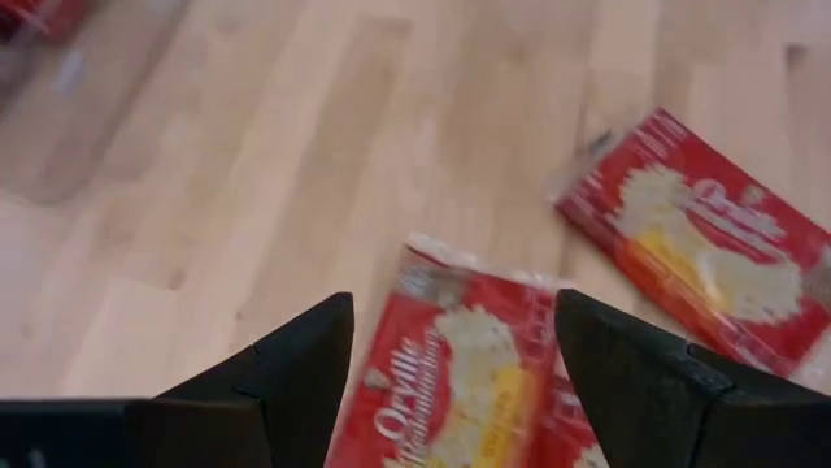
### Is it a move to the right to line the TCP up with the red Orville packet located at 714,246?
Yes.

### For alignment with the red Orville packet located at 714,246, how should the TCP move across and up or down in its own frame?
16.6 cm to the right and 3.4 cm down.

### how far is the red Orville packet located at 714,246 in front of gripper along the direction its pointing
13.6 cm.

